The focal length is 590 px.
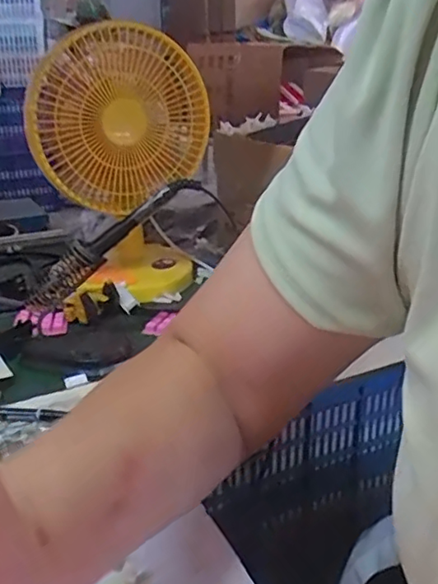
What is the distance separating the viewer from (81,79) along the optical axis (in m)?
0.66

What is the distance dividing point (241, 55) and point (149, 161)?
4.811ft

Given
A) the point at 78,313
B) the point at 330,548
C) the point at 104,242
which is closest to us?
the point at 104,242

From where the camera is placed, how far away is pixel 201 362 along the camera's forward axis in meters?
0.32

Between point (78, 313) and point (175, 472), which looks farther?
point (78, 313)

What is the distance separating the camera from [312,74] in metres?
1.77

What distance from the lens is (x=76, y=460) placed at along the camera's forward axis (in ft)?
0.75

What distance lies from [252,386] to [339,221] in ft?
0.34

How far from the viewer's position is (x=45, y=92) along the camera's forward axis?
26.21 inches

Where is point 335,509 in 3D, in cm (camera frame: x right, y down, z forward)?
(23.5, 44.0, 122.1)

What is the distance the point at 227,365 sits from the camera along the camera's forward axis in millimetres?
311

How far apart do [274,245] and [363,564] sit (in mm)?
651

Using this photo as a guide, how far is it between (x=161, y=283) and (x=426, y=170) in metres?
0.56

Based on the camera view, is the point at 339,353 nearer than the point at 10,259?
Yes

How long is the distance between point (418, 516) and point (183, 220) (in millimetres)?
780

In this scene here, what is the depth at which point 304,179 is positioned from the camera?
28.2 centimetres

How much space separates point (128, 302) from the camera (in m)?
0.72

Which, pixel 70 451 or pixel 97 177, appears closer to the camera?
pixel 70 451

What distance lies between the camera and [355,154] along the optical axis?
0.26 meters

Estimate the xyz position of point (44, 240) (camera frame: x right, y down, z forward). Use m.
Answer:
(-0.301, -0.089, 1.012)

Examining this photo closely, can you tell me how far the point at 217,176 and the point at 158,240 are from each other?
0.14 m

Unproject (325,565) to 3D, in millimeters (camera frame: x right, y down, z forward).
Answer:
(209, 537, 1188)

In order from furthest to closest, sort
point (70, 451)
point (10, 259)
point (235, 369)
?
point (10, 259)
point (235, 369)
point (70, 451)
